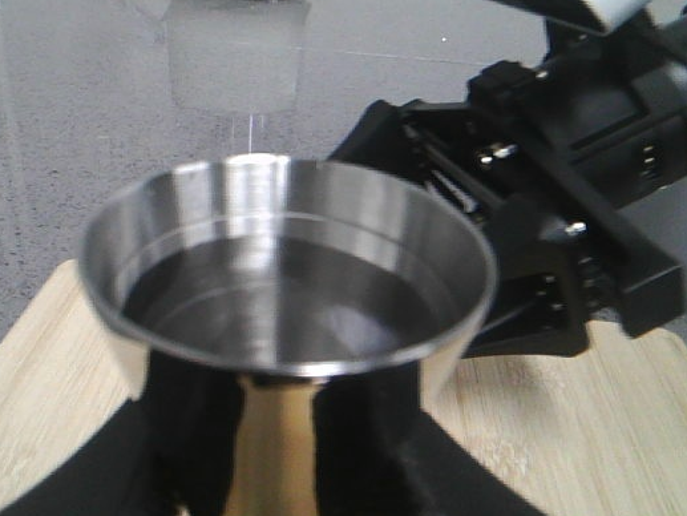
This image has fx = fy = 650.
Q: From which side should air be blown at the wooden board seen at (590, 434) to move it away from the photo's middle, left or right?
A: Left
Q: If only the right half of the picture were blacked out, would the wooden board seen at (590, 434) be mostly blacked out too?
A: Yes
